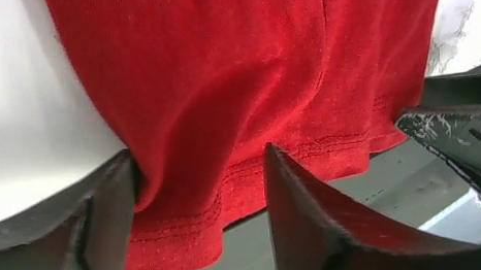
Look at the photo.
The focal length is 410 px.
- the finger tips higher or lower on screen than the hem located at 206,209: higher
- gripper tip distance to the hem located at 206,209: 2 centimetres
